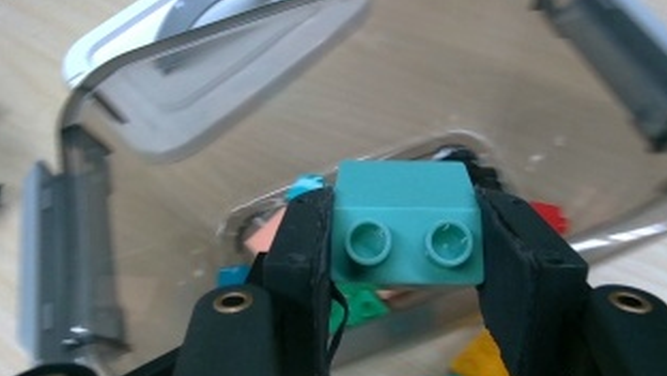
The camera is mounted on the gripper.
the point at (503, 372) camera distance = 0.23 metres
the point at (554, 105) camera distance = 0.24 metres
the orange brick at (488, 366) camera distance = 0.23 metres
